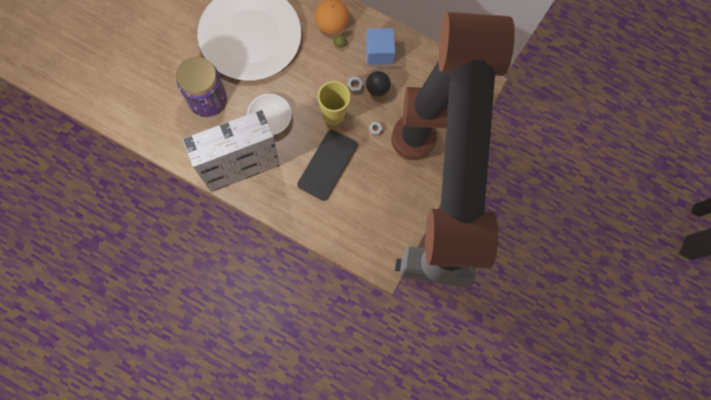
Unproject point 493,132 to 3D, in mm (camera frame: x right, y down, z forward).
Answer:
(482, -236, 2234)

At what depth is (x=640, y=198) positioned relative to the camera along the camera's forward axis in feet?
7.231

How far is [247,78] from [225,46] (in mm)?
104

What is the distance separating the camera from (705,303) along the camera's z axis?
213.0 cm

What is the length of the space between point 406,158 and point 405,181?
51 mm

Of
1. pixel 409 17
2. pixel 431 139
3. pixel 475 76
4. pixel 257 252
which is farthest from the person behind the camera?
pixel 257 252

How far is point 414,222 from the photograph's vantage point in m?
1.410

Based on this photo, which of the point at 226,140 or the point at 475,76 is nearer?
the point at 475,76

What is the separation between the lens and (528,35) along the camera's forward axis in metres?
1.740

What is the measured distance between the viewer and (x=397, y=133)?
1418 millimetres

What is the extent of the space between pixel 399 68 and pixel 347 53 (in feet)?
0.411

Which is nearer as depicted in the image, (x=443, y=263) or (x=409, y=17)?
(x=443, y=263)

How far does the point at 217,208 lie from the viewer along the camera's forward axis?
2.126 metres

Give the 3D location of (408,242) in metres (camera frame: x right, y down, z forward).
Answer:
(0.115, 0.093, 1.399)

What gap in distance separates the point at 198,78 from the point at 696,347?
1.788m

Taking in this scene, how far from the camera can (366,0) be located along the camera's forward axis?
6.577 feet

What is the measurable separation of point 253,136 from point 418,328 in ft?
3.521

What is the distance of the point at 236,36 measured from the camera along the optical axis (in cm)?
148.7

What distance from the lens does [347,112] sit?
1.461 m

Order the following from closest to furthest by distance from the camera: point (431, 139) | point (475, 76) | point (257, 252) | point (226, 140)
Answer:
point (475, 76) → point (226, 140) → point (431, 139) → point (257, 252)

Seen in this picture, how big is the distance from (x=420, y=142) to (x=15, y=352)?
1468 mm

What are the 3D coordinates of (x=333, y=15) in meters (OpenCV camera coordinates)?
(-0.049, -0.413, 1.438)
